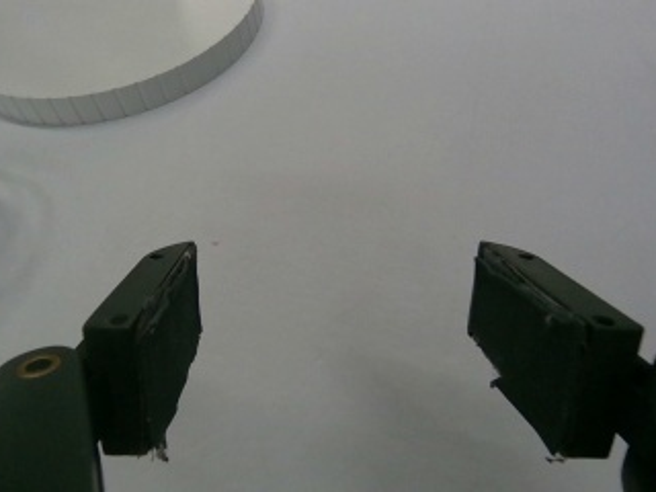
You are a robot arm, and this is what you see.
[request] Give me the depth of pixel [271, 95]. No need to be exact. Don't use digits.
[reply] eight inches
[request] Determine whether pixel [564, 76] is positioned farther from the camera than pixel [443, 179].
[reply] yes
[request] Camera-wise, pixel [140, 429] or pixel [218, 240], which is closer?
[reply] pixel [140, 429]
